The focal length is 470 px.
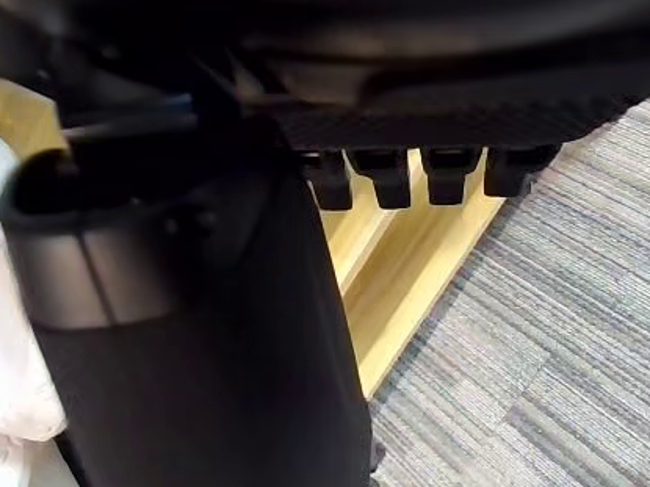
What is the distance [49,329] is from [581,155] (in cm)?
61.9

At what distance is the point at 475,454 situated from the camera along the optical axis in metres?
0.54

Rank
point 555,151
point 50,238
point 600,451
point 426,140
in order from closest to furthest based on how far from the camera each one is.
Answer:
point 50,238 → point 426,140 → point 555,151 → point 600,451

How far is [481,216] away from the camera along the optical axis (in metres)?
0.51

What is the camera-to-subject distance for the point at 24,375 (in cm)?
22.1

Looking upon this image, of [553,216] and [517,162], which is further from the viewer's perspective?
[553,216]

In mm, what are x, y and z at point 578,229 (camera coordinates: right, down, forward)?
(304, -18, 532)

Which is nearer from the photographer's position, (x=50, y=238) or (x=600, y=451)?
(x=50, y=238)

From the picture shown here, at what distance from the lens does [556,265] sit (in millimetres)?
537

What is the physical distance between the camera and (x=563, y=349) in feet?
1.68

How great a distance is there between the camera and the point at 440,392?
58.2cm

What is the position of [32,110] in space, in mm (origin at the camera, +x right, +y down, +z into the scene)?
(-167, -76, 307)

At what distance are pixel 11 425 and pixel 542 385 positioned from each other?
0.50m

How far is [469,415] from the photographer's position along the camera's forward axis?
55.6 centimetres

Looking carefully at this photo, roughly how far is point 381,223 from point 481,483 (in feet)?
1.22

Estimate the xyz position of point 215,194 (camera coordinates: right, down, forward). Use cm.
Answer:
(-1.0, -0.4, 4.7)

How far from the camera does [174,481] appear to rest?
0.05 meters

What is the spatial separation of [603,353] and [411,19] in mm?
559

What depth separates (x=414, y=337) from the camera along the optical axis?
61.9 cm

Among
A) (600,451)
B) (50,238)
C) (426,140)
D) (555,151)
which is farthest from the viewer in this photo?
(600,451)

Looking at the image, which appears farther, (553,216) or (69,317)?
(553,216)

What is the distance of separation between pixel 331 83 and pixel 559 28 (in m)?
0.02
